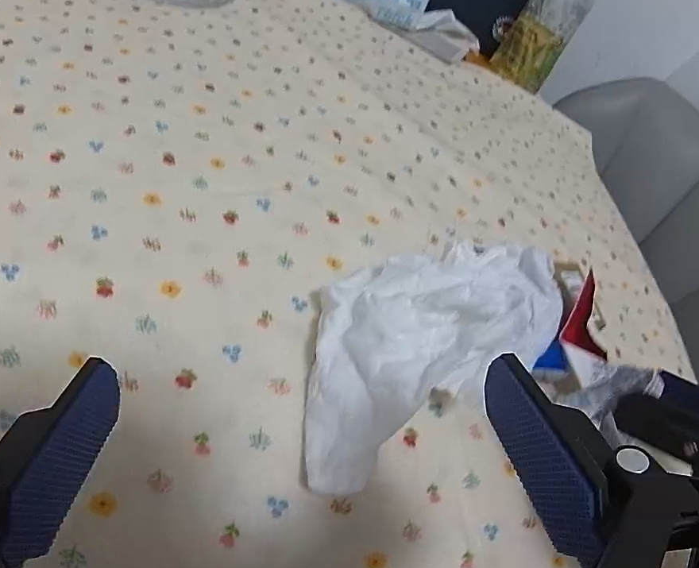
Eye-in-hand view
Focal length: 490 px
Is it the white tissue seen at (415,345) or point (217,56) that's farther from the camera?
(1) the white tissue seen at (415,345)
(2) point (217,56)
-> (2) point (217,56)
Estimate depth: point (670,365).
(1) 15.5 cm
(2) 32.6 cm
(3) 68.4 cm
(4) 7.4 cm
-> (2) 32.6 cm
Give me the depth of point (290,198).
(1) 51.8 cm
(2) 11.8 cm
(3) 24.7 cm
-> (3) 24.7 cm
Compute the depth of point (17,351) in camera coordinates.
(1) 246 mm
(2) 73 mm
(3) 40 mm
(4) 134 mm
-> (4) 134 mm
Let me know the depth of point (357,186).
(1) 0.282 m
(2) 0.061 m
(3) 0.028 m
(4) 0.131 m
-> (1) 0.282 m
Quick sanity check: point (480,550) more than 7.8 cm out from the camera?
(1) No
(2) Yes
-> (2) Yes
